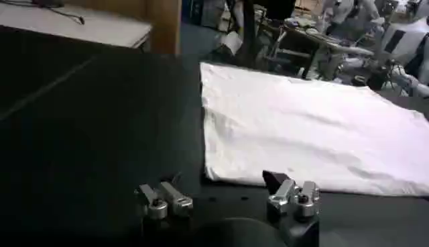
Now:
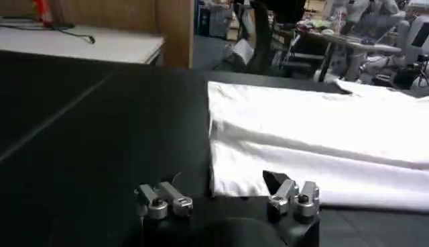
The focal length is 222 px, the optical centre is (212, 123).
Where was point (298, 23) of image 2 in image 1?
[286, 20]
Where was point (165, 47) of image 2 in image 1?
[152, 34]
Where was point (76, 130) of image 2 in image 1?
[69, 97]
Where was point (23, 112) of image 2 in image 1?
[22, 79]
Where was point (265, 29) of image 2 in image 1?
[252, 24]
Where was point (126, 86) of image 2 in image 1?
[112, 66]
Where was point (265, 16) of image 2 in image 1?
[252, 11]
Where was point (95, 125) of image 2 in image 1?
[85, 94]
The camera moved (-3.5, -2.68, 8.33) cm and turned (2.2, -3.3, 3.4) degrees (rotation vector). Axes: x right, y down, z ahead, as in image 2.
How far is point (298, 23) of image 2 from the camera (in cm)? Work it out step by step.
Match in image 1: (286, 20)
Lens distortion: small
Without the rotation = (286, 20) rotated by (-2.2, 3.3, -3.4) degrees = (293, 24)
Disparity in x = 293 − 298 = -5 px, too small to triangulate
Depth ≈ 243.4 cm
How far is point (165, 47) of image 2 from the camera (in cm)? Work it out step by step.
Match in image 1: (152, 34)
Lens distortion: small
Without the rotation = (152, 34) rotated by (-2.2, 3.3, -3.4) degrees = (162, 48)
Disparity in x = 162 − 165 = -3 px, too small to triangulate
Depth ≈ 119.7 cm
